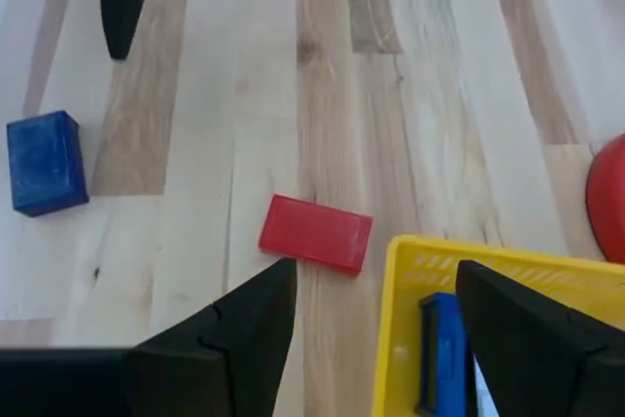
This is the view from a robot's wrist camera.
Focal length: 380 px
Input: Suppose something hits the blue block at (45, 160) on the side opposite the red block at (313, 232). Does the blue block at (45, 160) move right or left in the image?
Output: right
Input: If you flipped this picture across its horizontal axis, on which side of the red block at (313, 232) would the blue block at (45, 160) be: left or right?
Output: left
